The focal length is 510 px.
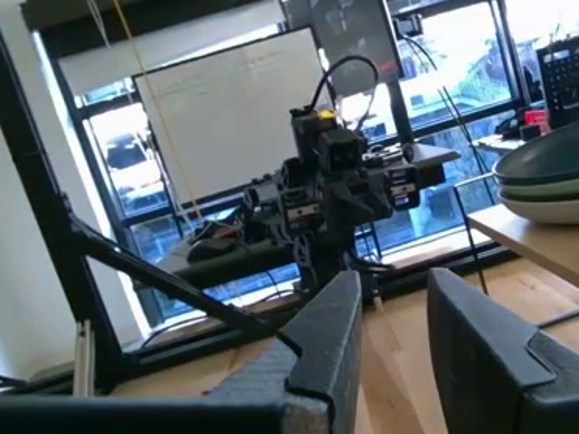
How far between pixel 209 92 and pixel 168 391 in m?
2.166

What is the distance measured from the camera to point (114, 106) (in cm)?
297.2

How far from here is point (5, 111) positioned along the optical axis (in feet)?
2.278

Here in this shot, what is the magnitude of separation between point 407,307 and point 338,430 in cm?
67.3

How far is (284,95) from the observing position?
2.670 m

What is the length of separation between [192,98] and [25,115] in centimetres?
203.5

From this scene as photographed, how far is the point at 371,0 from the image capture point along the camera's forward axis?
3.334 ft

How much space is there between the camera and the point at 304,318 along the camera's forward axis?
0.080 m

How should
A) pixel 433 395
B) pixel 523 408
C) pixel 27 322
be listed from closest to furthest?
pixel 523 408, pixel 433 395, pixel 27 322

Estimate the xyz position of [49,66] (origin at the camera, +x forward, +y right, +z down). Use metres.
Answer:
(2.916, -1.318, -0.837)

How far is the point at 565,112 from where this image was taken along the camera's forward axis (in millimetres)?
2045

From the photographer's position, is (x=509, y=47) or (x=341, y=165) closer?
(x=341, y=165)

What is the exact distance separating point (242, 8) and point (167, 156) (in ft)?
3.180

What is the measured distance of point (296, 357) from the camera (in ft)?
0.220

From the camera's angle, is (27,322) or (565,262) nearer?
(565,262)

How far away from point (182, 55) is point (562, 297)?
2.741 m

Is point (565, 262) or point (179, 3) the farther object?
point (179, 3)

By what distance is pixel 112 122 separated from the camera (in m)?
2.986

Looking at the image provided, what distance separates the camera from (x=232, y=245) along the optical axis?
1.188 metres

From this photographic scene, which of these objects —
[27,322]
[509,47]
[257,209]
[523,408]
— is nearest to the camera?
[523,408]

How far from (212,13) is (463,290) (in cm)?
309.0

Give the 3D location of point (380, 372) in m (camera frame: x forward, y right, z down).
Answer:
(0.564, 0.104, 0.175)

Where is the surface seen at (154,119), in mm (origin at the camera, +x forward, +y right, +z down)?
(2688, -686, -509)
